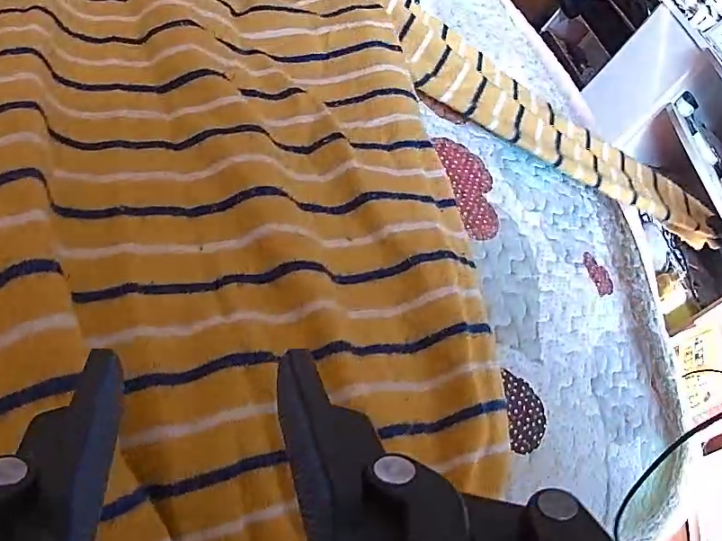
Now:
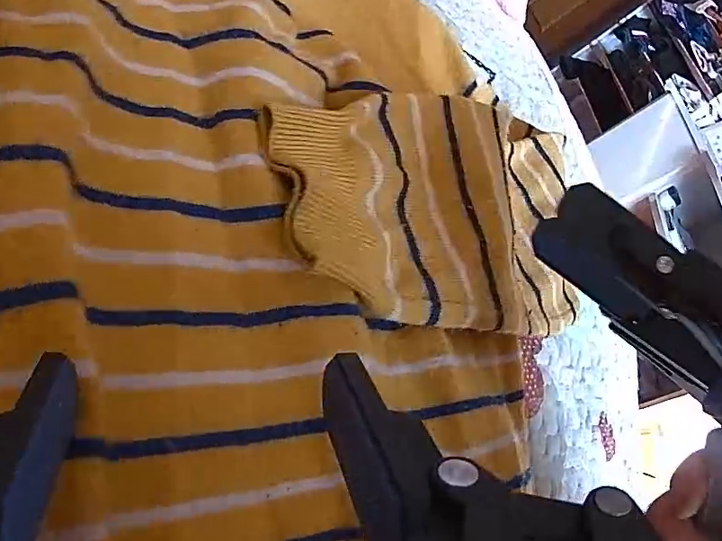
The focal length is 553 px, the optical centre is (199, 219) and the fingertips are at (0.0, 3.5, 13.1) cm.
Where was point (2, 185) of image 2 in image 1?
[5, 75]
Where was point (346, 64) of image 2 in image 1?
out of view
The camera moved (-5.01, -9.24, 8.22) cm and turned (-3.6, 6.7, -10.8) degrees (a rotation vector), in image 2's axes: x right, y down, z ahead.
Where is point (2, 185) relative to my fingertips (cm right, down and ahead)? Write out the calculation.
In image 1: (5, 75)
Lens distortion: too large to triangulate
Depth ≈ 14.6 cm
Right of the camera ≈ -5.5 cm
Down from the camera ≈ -0.9 cm
Offset = (right, down, depth) - fingertips = (-5.5, -0.9, 14.6) - (0.0, 3.5, 13.1) = (-5.5, -4.4, 1.5) cm
Between the fingers? no
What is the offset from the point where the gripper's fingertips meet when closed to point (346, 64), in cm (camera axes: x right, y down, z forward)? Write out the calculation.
In image 1: out of view, so can't triangulate
Depth ≈ 27.6 cm
Right of the camera ≈ 7.7 cm
Down from the camera ≈ -8.2 cm
Offset = (right, down, depth) - fingertips = (7.7, -8.2, 27.6) - (0.0, 3.5, 13.1) = (7.7, -11.7, 14.5) cm
Between the fingers? no
